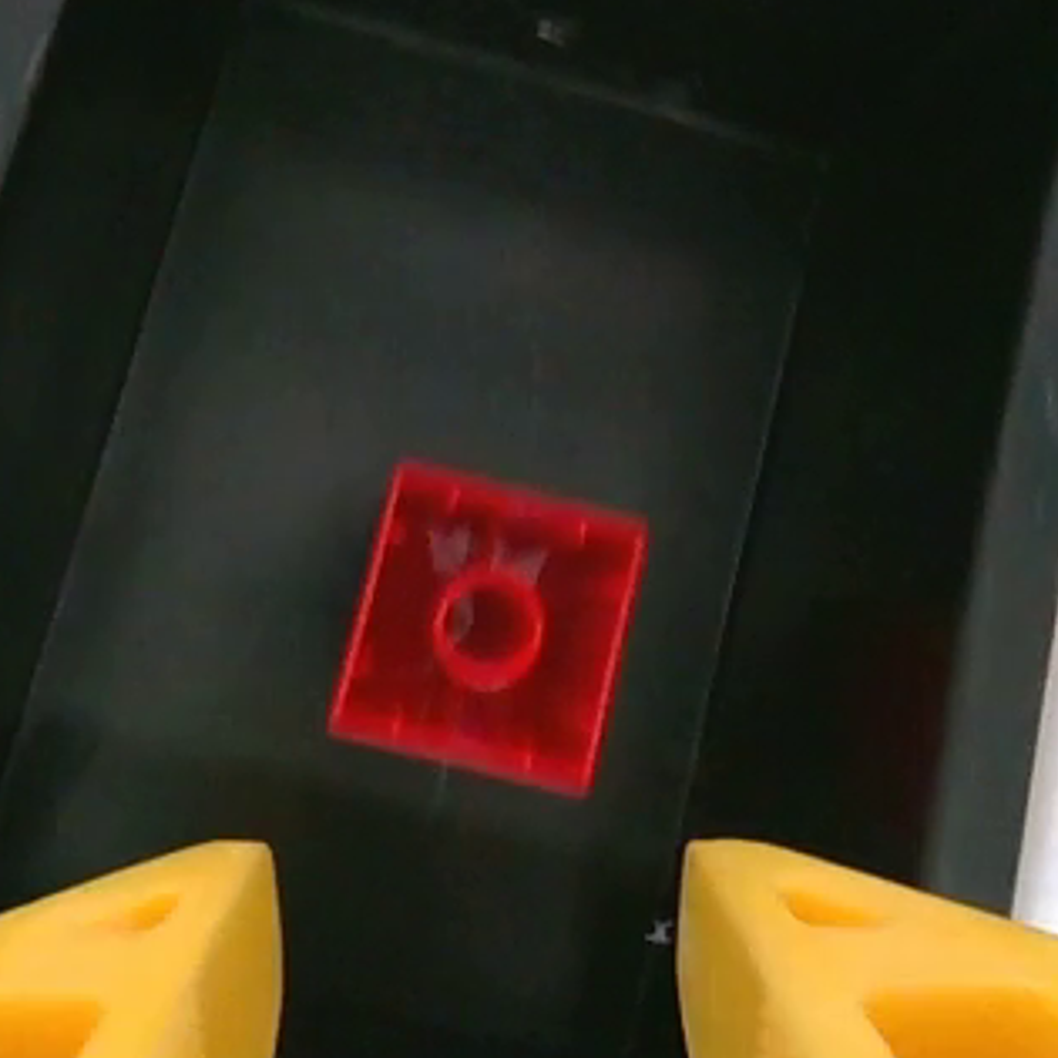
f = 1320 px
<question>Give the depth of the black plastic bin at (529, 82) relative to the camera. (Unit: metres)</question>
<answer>0.211 metres</answer>
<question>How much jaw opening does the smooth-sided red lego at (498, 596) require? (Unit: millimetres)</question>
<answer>32 millimetres</answer>
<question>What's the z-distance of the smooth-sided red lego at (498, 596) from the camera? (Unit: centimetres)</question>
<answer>16.1 centimetres</answer>
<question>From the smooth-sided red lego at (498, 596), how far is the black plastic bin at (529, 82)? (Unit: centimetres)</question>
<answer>9.1 centimetres</answer>
